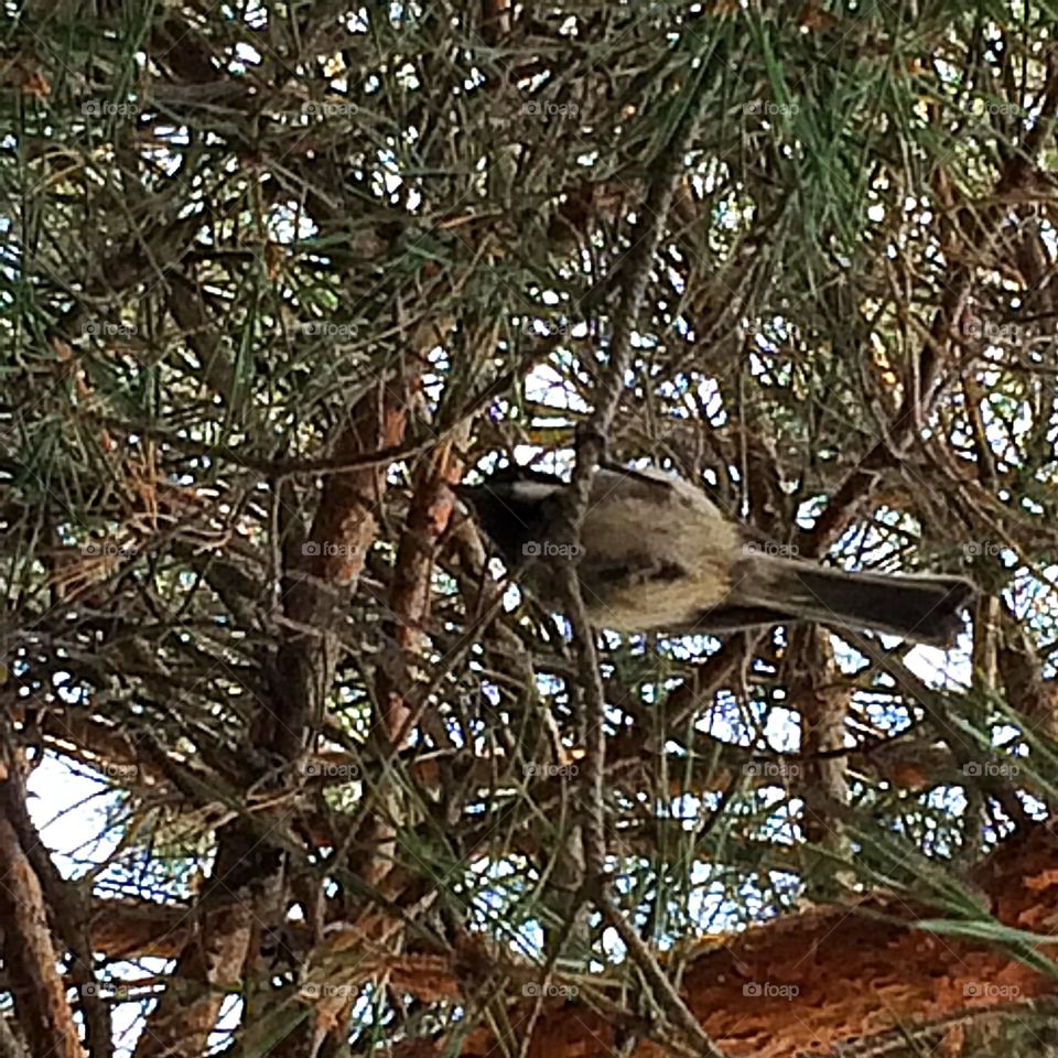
depth from camera for the chickadee
=> 0.634 m
How far away from the viewer does the spot at (303, 699) sit?
=> 0.673 m
the camera and the spot at (184, 220) more than 0.8 m apart?
=> no
Based on this photo, what's the distance between the spot at (184, 220) and the chickadee seen at (697, 564)?
=> 0.152 m
How far from the camera would you say the spot at (56, 119) is?
=> 0.560 m
the depth at the spot at (625, 658)?
=> 0.701 m
